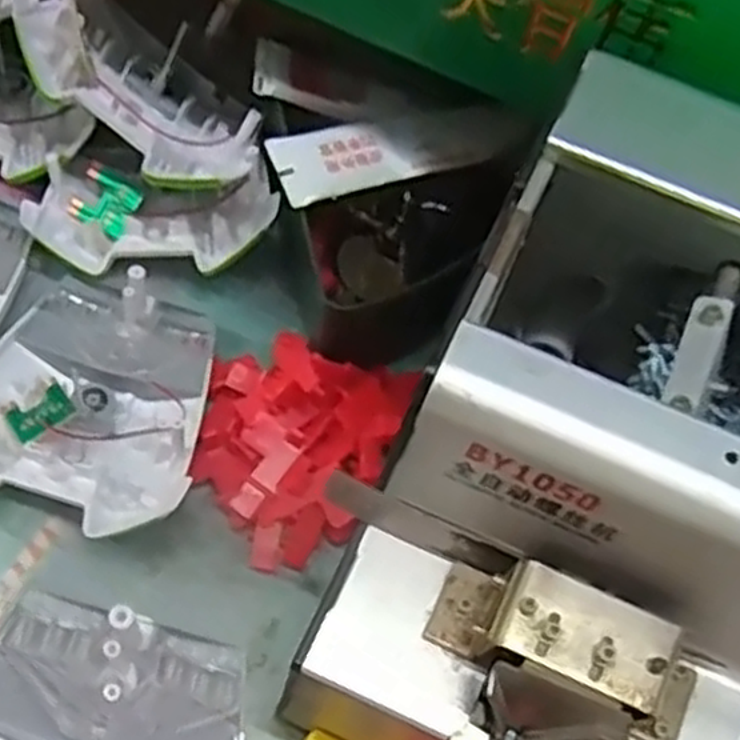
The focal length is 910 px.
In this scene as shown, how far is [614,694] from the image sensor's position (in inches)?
8.90

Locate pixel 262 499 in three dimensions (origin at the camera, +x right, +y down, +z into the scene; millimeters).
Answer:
(-41, 49, 334)

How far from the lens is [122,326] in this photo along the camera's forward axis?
14.34 inches

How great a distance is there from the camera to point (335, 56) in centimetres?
39.7

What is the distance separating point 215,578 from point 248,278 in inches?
5.38

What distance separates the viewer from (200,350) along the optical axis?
14.49 inches

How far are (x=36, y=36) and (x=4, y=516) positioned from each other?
18.0 centimetres

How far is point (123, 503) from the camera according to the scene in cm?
31.5

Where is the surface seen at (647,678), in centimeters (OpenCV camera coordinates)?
(7.0, 7.9, 22.8)

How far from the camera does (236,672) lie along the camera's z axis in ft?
0.755

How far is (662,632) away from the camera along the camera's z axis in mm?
234

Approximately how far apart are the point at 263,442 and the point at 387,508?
0.316ft

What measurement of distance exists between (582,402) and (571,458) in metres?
0.014

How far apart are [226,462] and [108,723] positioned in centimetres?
14.0

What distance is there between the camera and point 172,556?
1.070ft

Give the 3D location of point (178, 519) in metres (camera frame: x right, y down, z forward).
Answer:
(-0.074, 0.058, 0.337)

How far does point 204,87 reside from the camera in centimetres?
40.7
